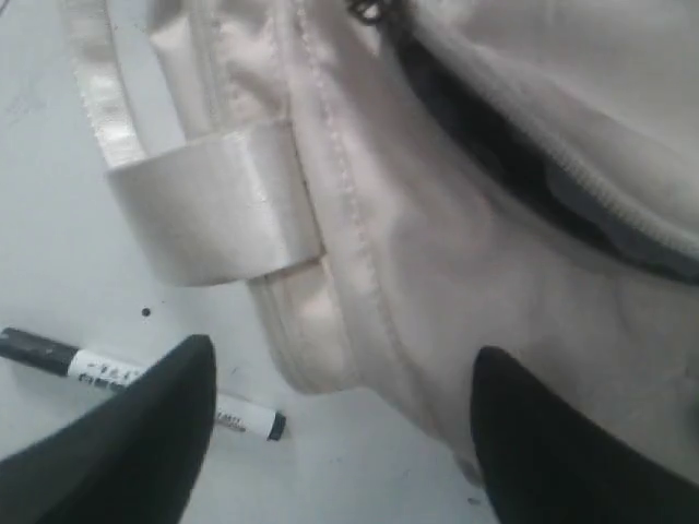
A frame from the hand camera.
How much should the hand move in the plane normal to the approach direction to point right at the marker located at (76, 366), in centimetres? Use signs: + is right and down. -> [-12.0, 7.1]
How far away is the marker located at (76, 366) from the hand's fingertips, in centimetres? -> 18.4
